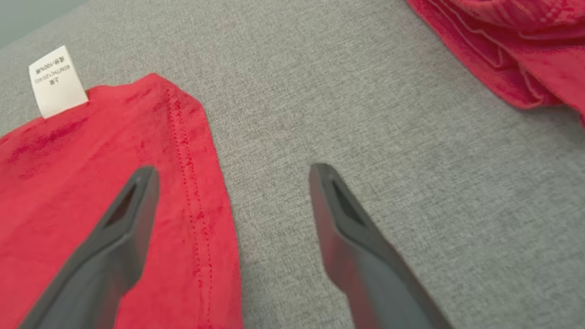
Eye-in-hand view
**Question:** Along the viewing direction, how far away is the surface at (374, 267)? I need it in centimetres.
**Answer:** Around 7.8cm

**Question:** What distance separates the surface at (247, 184) from the surface at (52, 149)? I need it in centimetres.
**Answer:** Around 11.4cm

**Question:** Distance of the surface at (242, 77) relative to the surface at (322, 2)? I need it in centimetres.
**Answer:** Around 6.9cm

**Question:** What's the 3D distance the surface at (374, 267) to the surface at (374, 121)? I need it in centimetres.
**Answer:** Around 10.8cm

**Question:** I'm checking: the surface at (374, 121) further than 23cm from the camera? Write 1 for yes and 0 for no.
**Answer:** 0

**Question:** i need the depth for the surface at (322, 2)
I need it in centimetres.
**Answer:** Around 22.8cm

**Question:** Say which is nearer to the lens: the surface at (242, 77) or the surface at (247, 184).
**Answer:** The surface at (247, 184)

**Question:** Looking at this photo, what's the depth of the surface at (422, 90)? I need it in centimetres.
**Answer:** Around 18.0cm

